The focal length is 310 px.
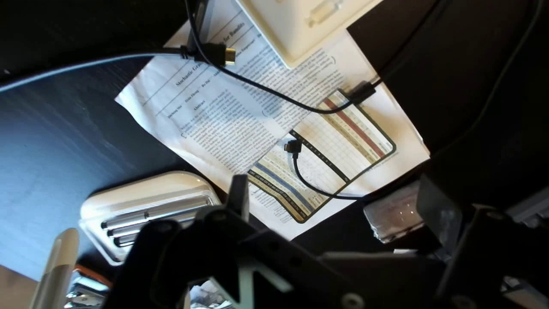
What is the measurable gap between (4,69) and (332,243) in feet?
1.390

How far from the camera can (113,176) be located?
14.75 inches

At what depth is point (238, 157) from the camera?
360 millimetres

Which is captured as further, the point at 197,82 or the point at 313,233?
the point at 313,233

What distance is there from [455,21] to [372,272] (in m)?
0.289

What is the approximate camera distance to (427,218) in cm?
15.2

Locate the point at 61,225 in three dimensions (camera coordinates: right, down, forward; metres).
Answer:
(-0.284, 0.093, 0.417)

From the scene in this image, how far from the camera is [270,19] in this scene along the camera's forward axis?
267 millimetres

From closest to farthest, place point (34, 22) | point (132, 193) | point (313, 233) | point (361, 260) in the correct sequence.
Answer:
point (361, 260) < point (34, 22) < point (132, 193) < point (313, 233)

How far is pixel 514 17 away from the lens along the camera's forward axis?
0.290 m

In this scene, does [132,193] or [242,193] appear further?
[132,193]

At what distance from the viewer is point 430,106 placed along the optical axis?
0.337 meters

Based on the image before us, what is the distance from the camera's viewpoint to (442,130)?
355 millimetres

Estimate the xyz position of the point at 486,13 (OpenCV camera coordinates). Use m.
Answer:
(0.191, -0.130, 0.287)

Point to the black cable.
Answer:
[266, 89]

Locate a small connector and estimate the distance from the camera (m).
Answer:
(293, 146), 0.351 m

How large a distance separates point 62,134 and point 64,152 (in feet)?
0.083

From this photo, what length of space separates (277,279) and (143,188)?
0.329m

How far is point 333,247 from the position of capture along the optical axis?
0.455 meters
